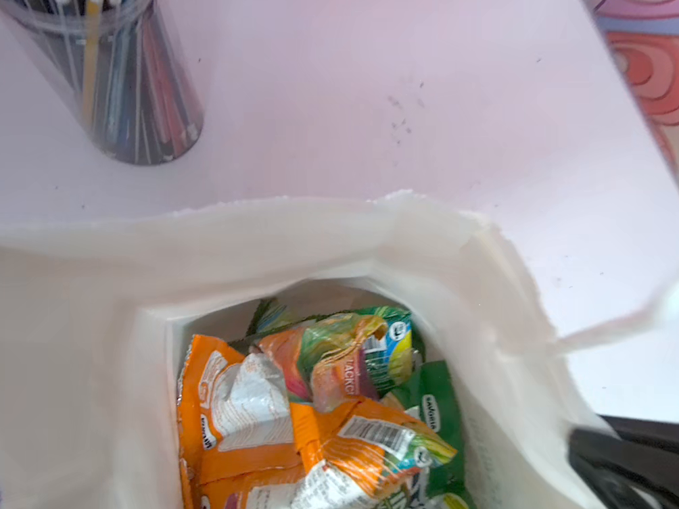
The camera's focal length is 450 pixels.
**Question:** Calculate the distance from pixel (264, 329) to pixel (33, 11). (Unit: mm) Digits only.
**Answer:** 191

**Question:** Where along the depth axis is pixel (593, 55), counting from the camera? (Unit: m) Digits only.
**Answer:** 0.523

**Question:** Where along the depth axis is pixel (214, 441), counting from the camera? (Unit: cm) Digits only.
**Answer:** 27.1

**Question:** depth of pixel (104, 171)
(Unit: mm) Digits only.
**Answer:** 426

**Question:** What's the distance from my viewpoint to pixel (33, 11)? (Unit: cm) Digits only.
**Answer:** 29.0

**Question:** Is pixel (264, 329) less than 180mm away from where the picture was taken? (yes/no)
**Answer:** No.

